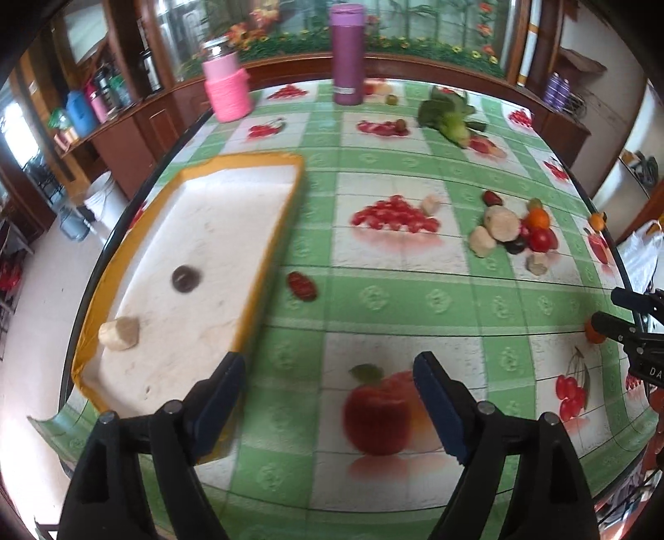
Measured in 3D, the distance from the dark round fruit at column 186, row 278 to the pale chunk at column 119, row 332 is 3.4 inches.
Looking at the dark round fruit at column 186, row 278 and the yellow-rimmed tray at column 266, row 266, the camera sits closer to the yellow-rimmed tray.
Between pixel column 342, row 381 and pixel column 208, row 313, the one closer to the camera is pixel column 342, row 381.
Pixel column 414, row 247 lies at roughly 9.2 inches from the camera.
From the viewpoint of this photo, the pale chunk at column 119, row 332 is 6.9 inches away.
Measured in 3D, the distance from the yellow-rimmed tray at column 266, row 266 to pixel column 268, row 214 is 4.2 inches.
In this image, pixel column 340, row 105 is behind pixel column 268, row 214 by roughly 5.7 inches.
The direct distance between pixel column 342, row 381 and pixel column 417, row 408 works out to 2.4 inches.
